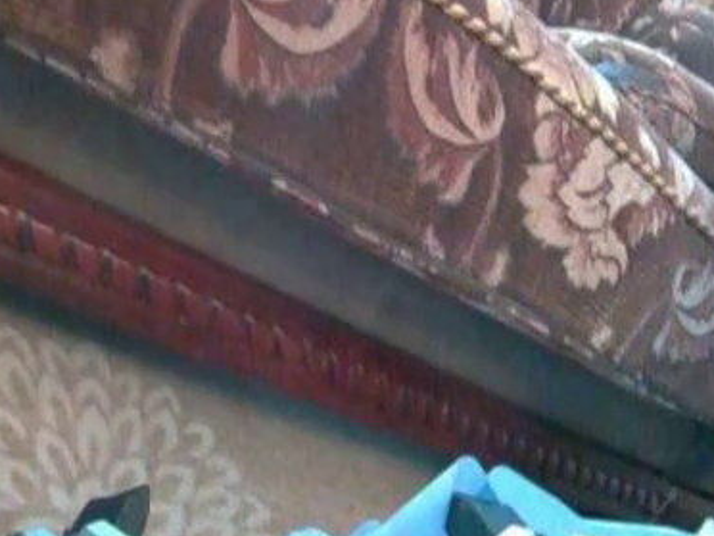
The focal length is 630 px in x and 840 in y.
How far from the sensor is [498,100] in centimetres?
60.7

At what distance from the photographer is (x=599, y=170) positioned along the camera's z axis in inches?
27.23

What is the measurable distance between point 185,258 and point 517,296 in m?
0.34

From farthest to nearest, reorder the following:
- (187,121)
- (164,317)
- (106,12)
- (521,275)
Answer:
(521,275) → (164,317) → (187,121) → (106,12)

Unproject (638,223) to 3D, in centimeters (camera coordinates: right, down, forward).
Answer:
(30.5, -3.5, 74.0)

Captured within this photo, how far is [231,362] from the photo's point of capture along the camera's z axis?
0.66 metres

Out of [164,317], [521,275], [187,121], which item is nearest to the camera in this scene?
[187,121]

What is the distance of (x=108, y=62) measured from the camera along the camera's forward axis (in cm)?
44.5

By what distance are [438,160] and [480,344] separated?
0.28m

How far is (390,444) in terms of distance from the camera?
929mm

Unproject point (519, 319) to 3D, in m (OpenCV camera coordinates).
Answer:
(0.170, 0.042, 0.699)

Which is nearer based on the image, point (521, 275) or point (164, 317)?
point (164, 317)

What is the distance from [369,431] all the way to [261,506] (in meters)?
0.27

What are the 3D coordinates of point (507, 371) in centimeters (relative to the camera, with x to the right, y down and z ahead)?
(19.3, 10.3, 85.2)

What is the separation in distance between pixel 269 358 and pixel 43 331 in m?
0.24

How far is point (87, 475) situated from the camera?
544 millimetres

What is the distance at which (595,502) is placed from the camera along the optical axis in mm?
1032

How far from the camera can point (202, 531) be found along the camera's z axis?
23.44 inches

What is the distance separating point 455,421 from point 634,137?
0.33 meters

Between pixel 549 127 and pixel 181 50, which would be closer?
pixel 181 50

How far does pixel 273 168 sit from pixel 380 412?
32.9 centimetres

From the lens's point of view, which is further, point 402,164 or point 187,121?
point 402,164

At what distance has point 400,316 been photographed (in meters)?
0.75
